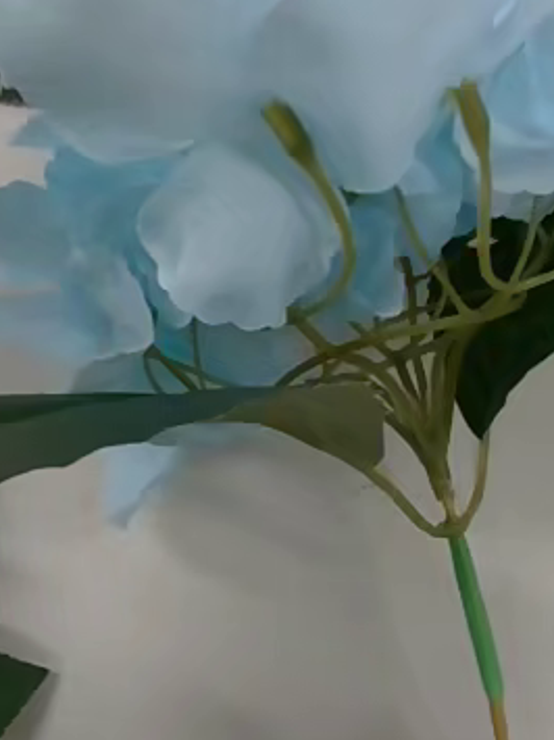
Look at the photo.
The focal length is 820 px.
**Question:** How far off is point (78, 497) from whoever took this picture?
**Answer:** around 0.218m

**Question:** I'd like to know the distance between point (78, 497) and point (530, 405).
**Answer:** around 0.117m

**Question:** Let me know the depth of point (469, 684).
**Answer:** around 0.190m

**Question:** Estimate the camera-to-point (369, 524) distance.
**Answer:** around 0.200m

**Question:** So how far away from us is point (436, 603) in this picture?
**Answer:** around 0.194m

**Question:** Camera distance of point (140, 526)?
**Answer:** around 0.213m

